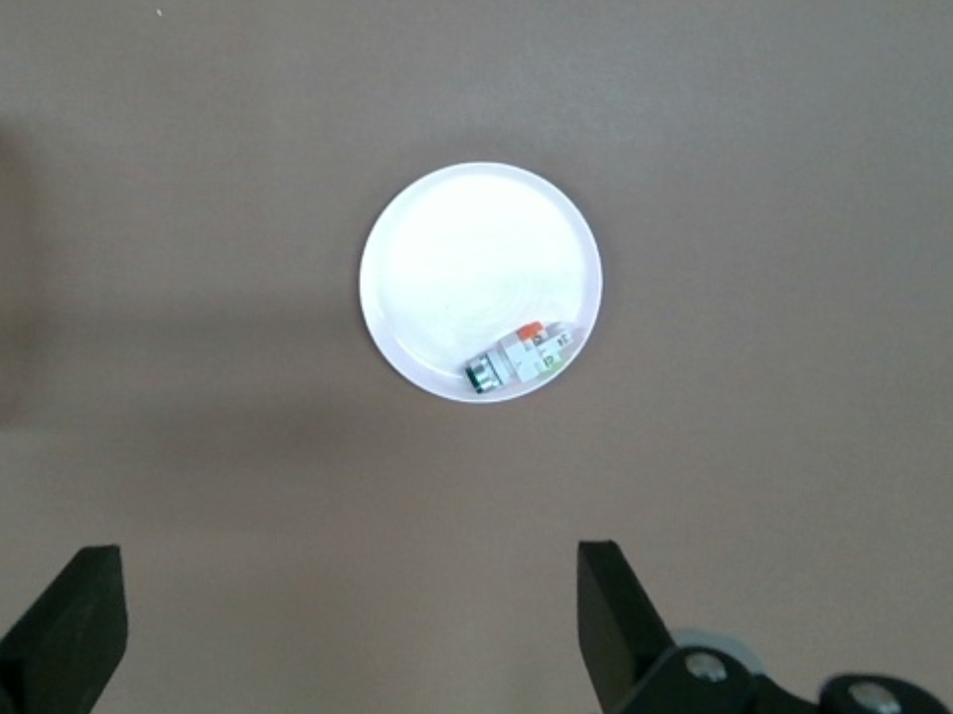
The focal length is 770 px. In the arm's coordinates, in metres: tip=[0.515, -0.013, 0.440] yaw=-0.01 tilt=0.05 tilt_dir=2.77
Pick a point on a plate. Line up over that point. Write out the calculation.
Plate: at (480, 253)
Where the gripper would land: (411, 299)
Error right in the image ≈ 0.054 m
Error up in the image ≈ 0.035 m
Image right, in the arm's axes = (cos(yaw), sin(yaw)) = (cos(-0.01), sin(-0.01)) = (1.000, -0.010)
Image up, in the arm's axes = (-sin(yaw), cos(yaw)) = (0.010, 1.000)
Move = error right * image right + error up * image up = 0.054 * (1.000, -0.010) + 0.035 * (0.010, 1.000) = (0.054, 0.034) m
Target = tip + move = (0.515, -0.013) + (0.054, 0.034) = (0.569, 0.021) m
Distance to move = sqrt(0.054^2 + 0.034^2) = 0.064 m
Lined up to begin with (within 0.02 m)? 0.064 >= 0.02, so no
